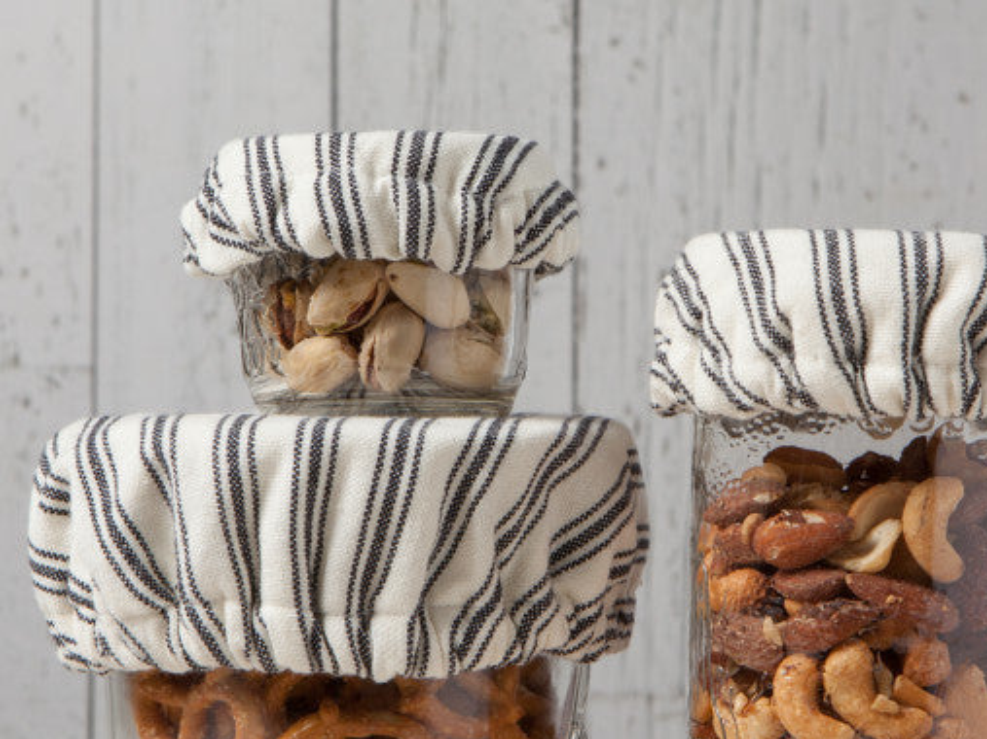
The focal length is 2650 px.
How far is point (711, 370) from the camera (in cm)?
58.3
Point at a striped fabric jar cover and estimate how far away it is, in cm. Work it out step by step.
Position in the image: (339, 543)
Endpoints: (30, 543), (643, 537)
Size in the image = sqrt((643 - 30)^2 + (543 - 537)^2) = 613 px
Real size: about 13.4 cm
Distance from the camera = focal length * real size / size in the image = 2650 * 13.4 / 613 = 57.9 cm
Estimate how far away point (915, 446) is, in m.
0.588
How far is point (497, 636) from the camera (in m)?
0.581
